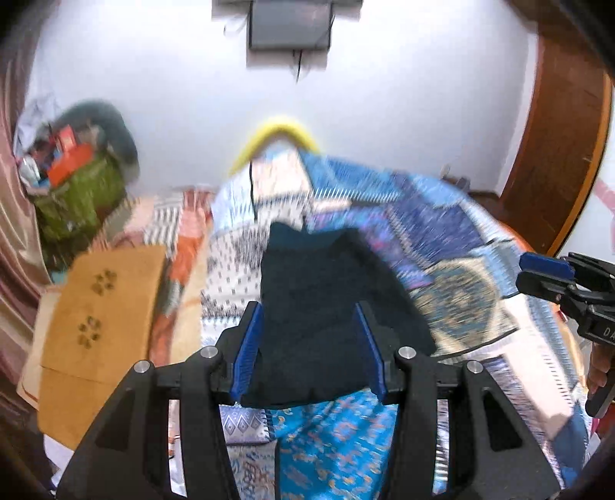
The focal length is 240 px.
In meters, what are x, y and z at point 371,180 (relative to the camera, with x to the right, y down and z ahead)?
(0.170, -0.180, 0.602)

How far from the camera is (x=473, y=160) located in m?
1.523

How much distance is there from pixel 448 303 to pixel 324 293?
0.205 metres

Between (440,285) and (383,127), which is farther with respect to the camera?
(383,127)

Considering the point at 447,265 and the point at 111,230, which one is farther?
the point at 111,230

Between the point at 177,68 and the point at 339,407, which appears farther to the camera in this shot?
the point at 177,68

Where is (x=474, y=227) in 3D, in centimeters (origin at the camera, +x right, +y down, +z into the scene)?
(39.6, -4.8, 46.0)

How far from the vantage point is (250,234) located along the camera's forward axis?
46.3 cm

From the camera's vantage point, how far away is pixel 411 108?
118.3 cm

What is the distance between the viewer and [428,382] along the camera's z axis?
0.062 meters

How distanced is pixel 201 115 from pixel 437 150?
155.6 cm

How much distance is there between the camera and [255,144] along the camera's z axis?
1185 mm

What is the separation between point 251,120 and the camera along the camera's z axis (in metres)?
1.104

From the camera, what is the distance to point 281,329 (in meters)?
0.328

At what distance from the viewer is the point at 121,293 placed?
38.1 centimetres

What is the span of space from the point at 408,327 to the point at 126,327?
0.480 metres

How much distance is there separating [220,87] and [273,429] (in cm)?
131.9

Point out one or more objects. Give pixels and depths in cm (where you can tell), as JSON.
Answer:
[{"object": "folded black pants", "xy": [323, 304], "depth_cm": 35.4}, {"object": "patterned bedspread", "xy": [454, 269], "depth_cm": 36.6}, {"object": "brown door", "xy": [557, 127]}, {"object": "wooden lap table", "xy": [96, 319]}]
